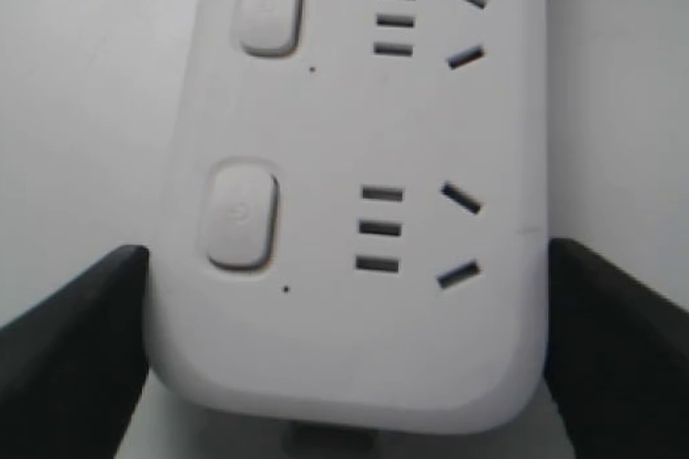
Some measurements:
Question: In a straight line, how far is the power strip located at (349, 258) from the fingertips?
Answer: 0.9 inches

